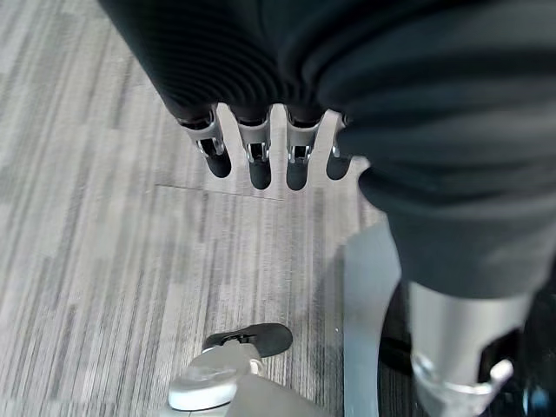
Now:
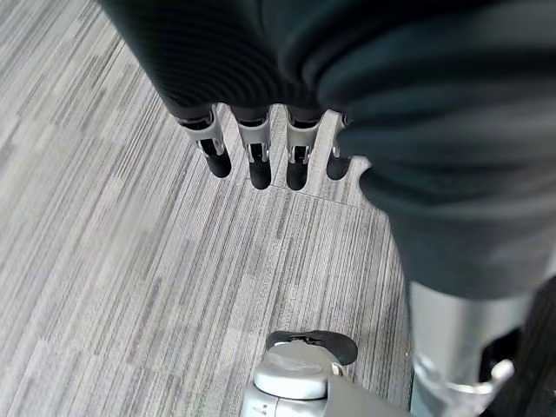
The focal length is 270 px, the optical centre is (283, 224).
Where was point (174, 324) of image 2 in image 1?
[98, 350]
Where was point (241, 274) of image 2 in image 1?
[166, 285]
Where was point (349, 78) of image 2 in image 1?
on the gripper
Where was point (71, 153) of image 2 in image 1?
out of view
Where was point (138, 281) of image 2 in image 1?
[48, 313]
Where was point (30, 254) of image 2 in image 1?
out of view
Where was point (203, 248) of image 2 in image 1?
[120, 265]
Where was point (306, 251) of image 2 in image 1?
[232, 250]
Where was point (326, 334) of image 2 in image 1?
[260, 327]
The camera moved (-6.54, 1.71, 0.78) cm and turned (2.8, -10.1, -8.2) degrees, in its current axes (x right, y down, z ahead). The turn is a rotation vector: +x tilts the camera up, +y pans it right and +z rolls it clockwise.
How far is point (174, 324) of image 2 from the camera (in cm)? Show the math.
In image 1: (98, 350)
Lens distortion: small
With the camera's turn undone = (98, 350) rotated by (-2.8, 10.1, 8.2) degrees = (143, 330)
Parallax in x = 143 - 174 = -31 px
Pixels from centre = 143 - 283 = -140 px
Depth = (focal length * move right - pixels from centre * move ahead) / parallax = (270 * (-6.54) - (-140) * 0.78) / (-31) = (-1765.8 - (-109.2)) / (-31) = -1656.6 / (-31) = 53.4 cm
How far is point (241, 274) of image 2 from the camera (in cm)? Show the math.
In image 1: (166, 285)
Lens distortion: small
With the camera's turn undone = (166, 285) rotated by (-2.8, 10.1, 8.2) degrees = (210, 282)
Parallax in x = 210 - 241 = -31 px
Pixels from centre = 210 - 283 = -73 px
Depth = (focal length * move right - pixels from centre * move ahead) / parallax = (270 * (-6.54) - (-73) * 0.78) / (-31) = (-1765.8 - (-56.94)) / (-31) = -1708.86 / (-31) = 55.1 cm
